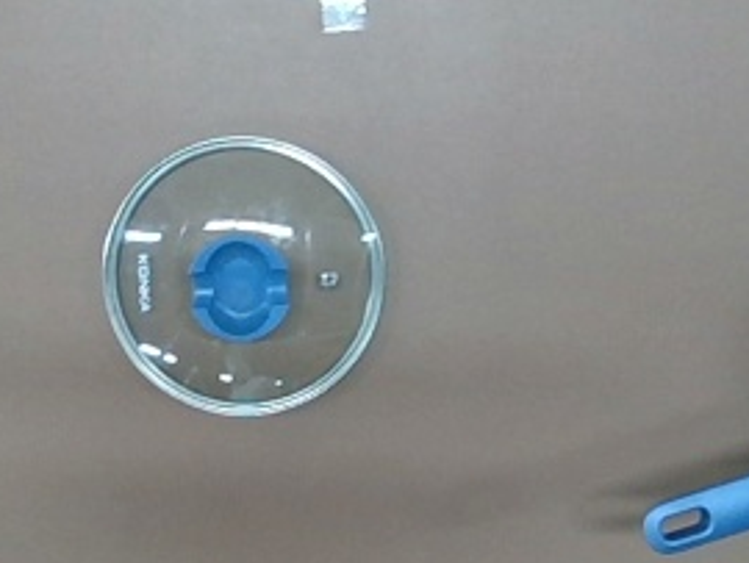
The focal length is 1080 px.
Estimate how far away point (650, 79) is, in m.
0.64
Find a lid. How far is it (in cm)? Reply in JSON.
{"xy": [245, 275], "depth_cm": 62.1}
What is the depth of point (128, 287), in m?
0.67
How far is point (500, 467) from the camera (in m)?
0.68
